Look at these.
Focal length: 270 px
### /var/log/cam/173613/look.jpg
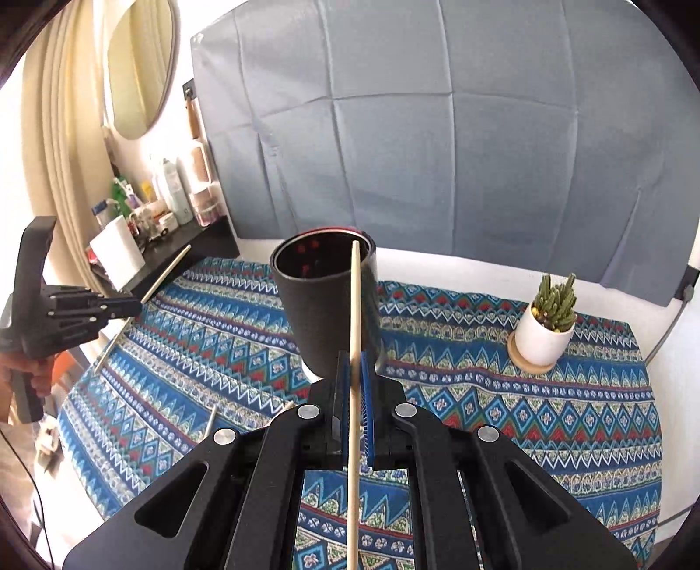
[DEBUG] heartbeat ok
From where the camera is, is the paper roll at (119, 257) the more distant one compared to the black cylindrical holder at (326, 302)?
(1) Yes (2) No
1
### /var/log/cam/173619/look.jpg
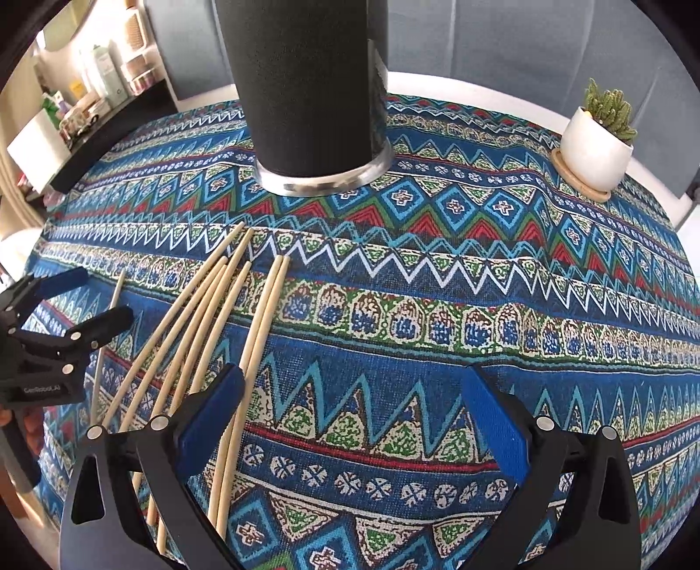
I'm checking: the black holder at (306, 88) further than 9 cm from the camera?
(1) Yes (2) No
1
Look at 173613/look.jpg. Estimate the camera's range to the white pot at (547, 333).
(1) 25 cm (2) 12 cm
1
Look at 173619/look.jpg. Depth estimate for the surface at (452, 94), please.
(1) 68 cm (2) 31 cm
2
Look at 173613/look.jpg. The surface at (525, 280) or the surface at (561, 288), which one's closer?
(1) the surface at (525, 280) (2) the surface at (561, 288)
2
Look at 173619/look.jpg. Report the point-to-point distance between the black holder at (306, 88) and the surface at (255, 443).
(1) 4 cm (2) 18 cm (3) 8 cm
2
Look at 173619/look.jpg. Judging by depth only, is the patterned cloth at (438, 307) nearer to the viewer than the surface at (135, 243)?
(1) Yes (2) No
1
